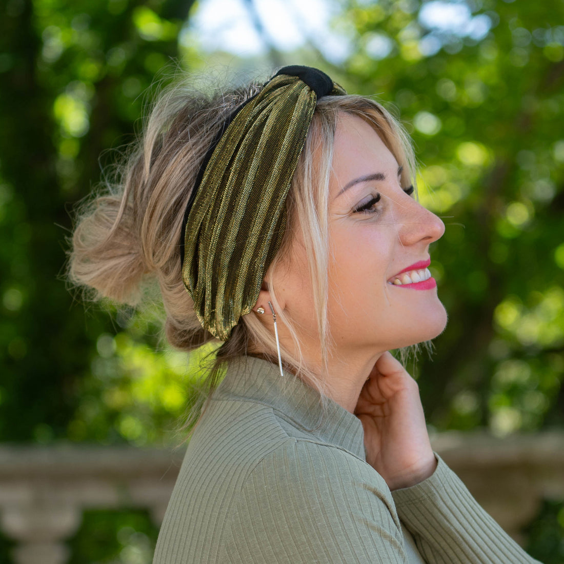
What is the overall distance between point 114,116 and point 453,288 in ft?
9.90

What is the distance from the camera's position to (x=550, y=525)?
3.14 m

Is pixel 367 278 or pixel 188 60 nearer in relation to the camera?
pixel 367 278

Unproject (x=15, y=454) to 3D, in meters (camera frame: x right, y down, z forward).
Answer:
(-1.27, 0.82, 3.08)

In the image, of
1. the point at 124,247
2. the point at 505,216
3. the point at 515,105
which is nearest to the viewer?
the point at 124,247

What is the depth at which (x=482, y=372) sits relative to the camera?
6.41 meters

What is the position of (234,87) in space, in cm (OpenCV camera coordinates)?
(-14, -57, 189)

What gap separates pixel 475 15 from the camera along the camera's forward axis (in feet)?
13.0

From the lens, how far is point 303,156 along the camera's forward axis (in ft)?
5.46

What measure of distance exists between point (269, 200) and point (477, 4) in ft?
10.3

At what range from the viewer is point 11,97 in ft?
15.9

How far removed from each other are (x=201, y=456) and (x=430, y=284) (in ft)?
2.49

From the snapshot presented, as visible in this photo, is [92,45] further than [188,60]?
Yes

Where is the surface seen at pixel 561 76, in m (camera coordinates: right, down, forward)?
(2.01, -1.48, 4.64)

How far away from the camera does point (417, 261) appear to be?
172cm

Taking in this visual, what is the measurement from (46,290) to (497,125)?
3.52 m

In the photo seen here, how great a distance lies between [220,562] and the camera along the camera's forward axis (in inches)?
50.5

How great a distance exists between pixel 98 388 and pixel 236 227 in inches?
161

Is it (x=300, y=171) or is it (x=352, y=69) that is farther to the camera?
(x=352, y=69)

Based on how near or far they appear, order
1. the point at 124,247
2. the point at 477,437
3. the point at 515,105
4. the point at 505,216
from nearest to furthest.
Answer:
the point at 124,247, the point at 477,437, the point at 515,105, the point at 505,216

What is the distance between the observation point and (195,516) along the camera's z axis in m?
1.36

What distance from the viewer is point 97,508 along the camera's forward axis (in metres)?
3.14

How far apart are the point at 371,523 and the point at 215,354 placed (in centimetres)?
82
